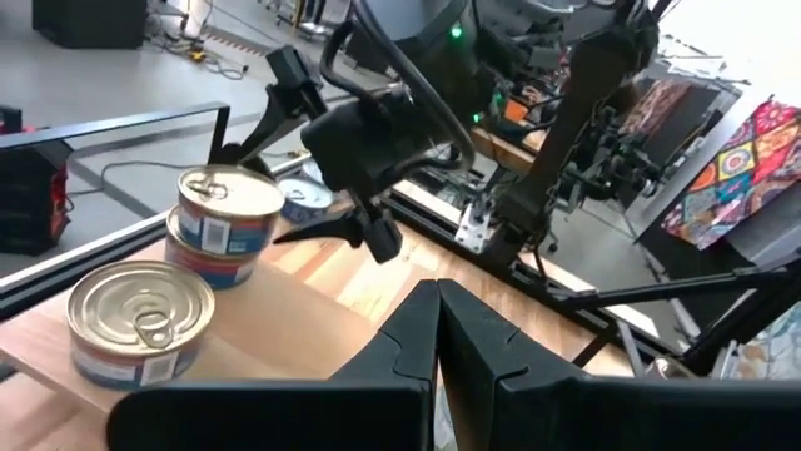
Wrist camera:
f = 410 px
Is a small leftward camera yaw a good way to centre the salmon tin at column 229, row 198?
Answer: Yes.
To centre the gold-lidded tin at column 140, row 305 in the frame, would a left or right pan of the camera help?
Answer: Left.
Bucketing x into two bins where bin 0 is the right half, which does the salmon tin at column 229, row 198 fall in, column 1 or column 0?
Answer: Column 1.
